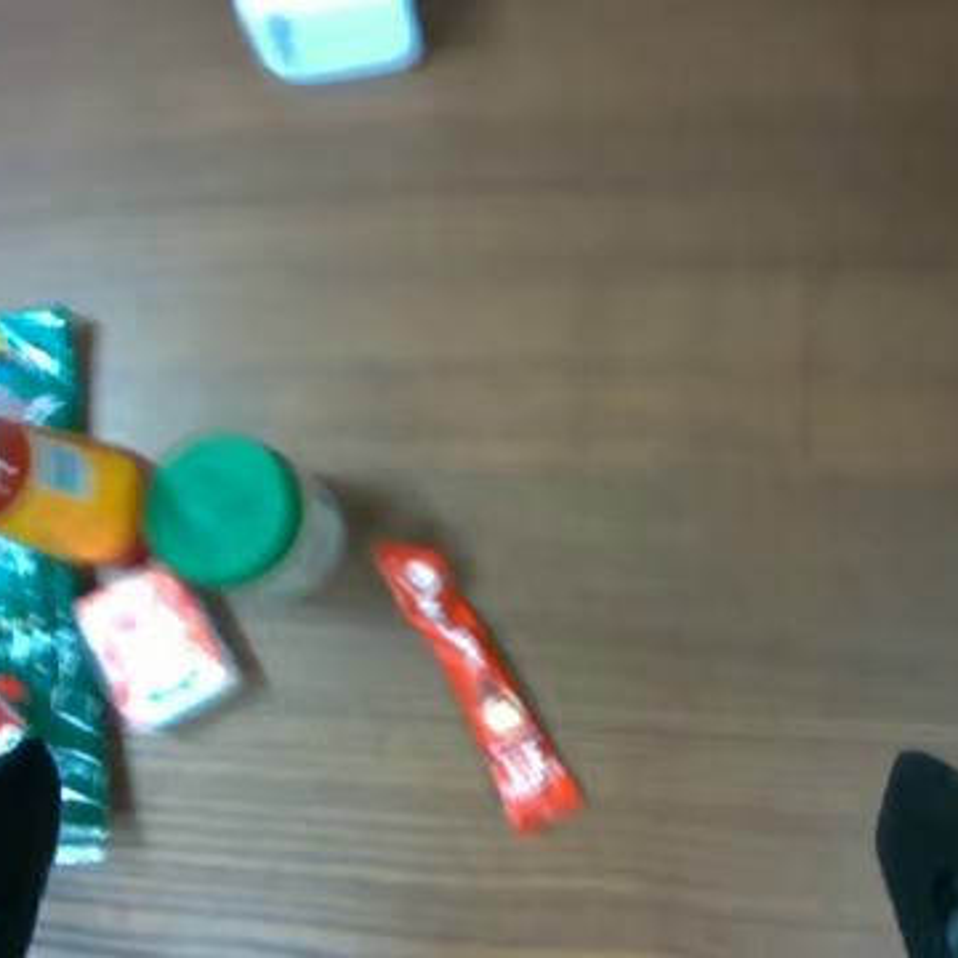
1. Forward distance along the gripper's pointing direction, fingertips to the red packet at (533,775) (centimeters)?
23.1 centimeters.
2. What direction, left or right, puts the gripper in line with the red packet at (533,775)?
Right.
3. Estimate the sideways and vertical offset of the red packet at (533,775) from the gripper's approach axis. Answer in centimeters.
2.8 centimeters to the right, 21.8 centimeters down.
